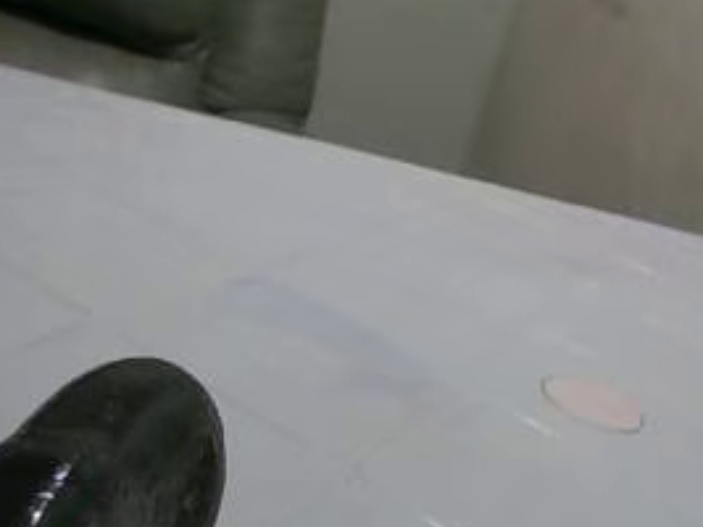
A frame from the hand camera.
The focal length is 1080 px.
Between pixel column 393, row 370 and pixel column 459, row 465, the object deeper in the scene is pixel column 393, row 370.
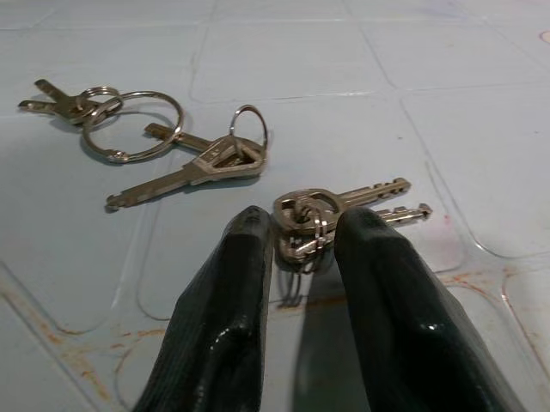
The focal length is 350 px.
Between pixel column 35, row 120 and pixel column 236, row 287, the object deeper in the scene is pixel column 35, row 120.
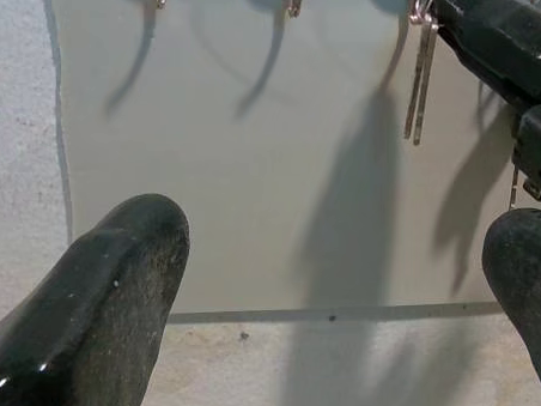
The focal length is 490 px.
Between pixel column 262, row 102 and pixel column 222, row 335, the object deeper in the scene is pixel column 222, row 335.
